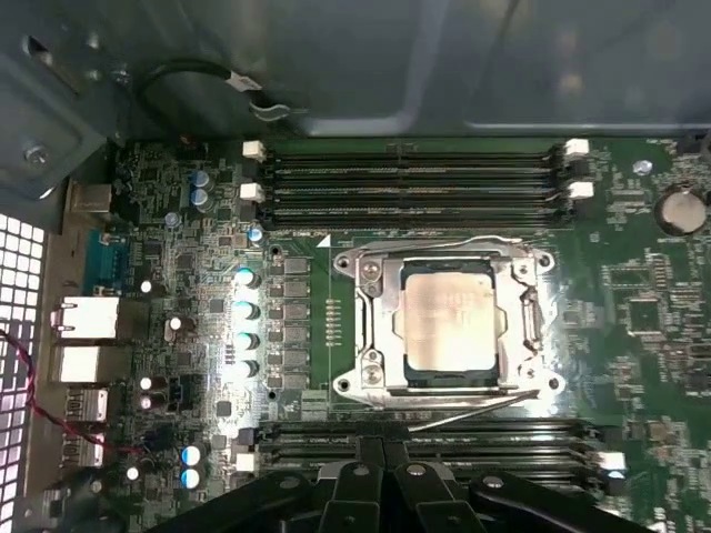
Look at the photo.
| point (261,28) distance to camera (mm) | 150 |
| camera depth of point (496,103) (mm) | 195 |
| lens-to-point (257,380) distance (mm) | 200 |
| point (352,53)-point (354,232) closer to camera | point (352,53) |
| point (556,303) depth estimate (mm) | 205 |
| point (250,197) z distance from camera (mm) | 195 |
